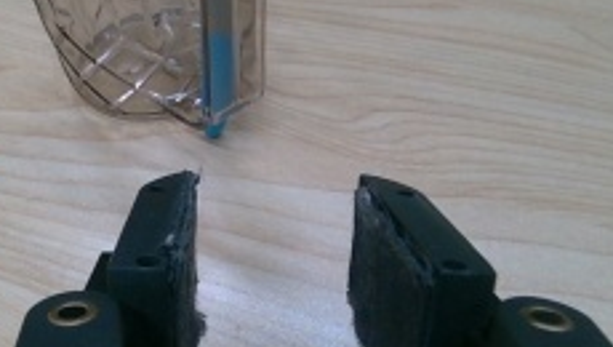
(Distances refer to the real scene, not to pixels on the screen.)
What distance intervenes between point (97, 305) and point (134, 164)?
0.446 ft

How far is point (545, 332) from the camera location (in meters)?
0.070

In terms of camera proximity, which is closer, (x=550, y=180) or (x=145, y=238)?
(x=145, y=238)

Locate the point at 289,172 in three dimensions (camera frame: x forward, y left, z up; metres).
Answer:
(0.197, 0.006, 0.000)

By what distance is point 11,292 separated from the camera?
0.166 m

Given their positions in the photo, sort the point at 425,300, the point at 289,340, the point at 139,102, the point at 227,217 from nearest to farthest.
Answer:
the point at 425,300, the point at 289,340, the point at 227,217, the point at 139,102

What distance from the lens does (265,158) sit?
201 millimetres

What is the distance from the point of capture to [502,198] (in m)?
0.191

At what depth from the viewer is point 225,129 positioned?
21.0cm

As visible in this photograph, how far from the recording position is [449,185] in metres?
0.195

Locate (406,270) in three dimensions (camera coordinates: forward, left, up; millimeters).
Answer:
(82, -13, -13)

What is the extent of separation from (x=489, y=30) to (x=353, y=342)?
0.147m

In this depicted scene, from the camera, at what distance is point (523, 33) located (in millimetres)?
244

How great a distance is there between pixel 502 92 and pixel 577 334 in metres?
0.164

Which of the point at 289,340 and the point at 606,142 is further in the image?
the point at 606,142

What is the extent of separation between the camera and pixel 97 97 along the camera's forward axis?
0.682 ft

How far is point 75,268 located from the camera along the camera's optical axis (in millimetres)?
171

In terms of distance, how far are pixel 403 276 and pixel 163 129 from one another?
0.480 feet

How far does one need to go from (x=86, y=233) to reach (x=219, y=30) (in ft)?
0.256

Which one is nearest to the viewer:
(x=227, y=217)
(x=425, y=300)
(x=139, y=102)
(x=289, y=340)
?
(x=425, y=300)

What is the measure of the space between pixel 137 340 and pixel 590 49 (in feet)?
0.722

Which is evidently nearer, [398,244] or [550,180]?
[398,244]

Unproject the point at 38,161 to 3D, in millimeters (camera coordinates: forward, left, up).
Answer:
(200, 97, 5)
